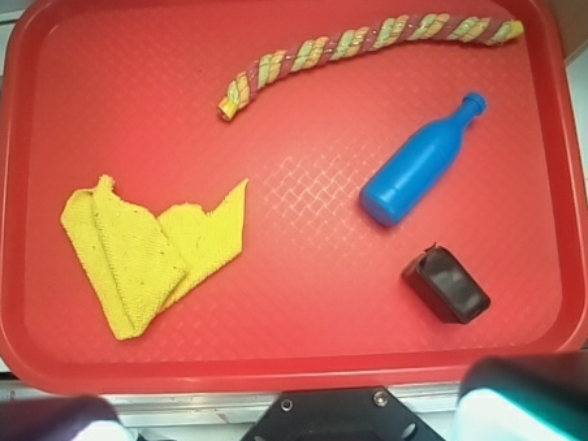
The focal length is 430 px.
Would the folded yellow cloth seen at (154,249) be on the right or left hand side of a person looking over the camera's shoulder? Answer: left
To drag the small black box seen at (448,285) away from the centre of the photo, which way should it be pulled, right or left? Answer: right
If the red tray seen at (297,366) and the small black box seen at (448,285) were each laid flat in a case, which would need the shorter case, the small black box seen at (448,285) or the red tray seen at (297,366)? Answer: the small black box
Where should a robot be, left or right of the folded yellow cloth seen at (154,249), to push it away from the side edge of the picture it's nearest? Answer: left
